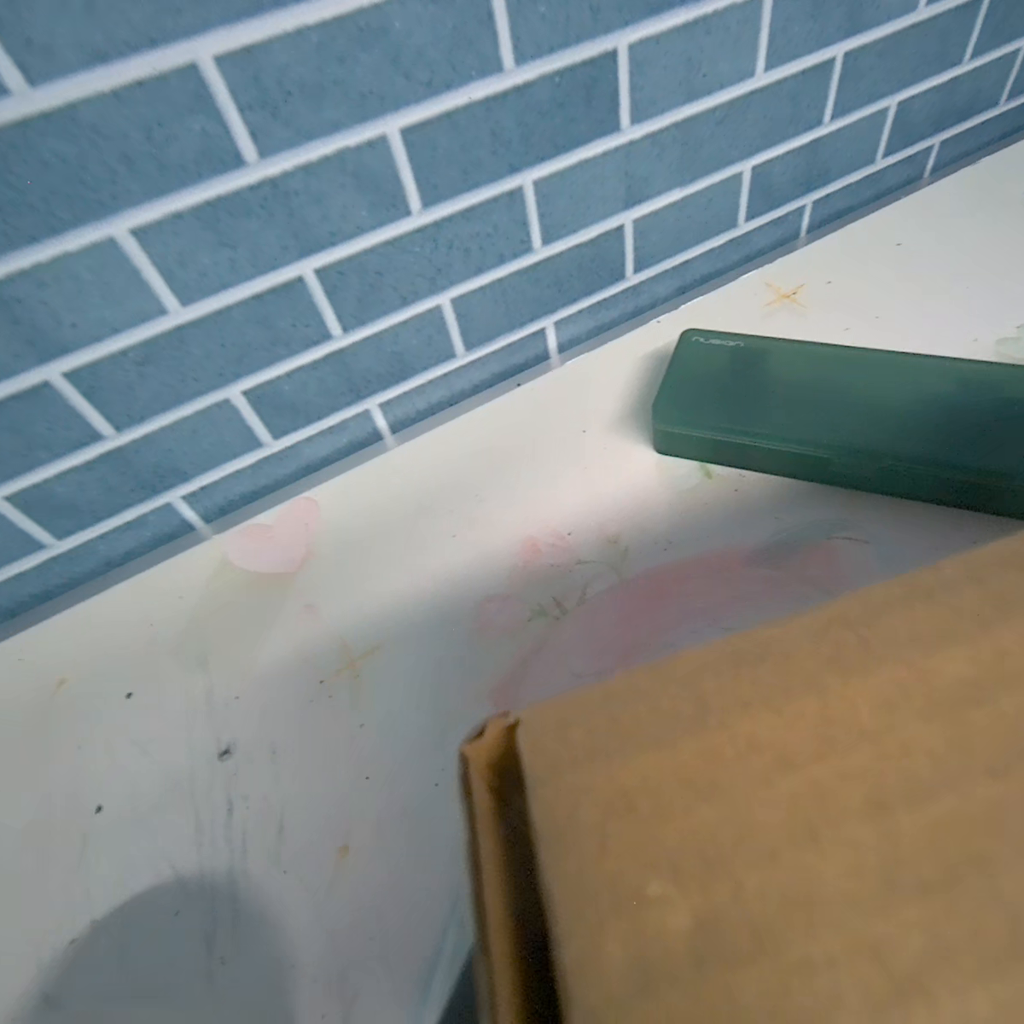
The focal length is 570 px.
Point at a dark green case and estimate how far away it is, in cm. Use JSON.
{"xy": [996, 439], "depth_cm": 25.5}
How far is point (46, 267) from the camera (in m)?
0.245
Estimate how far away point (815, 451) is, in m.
0.271
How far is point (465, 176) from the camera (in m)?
0.300
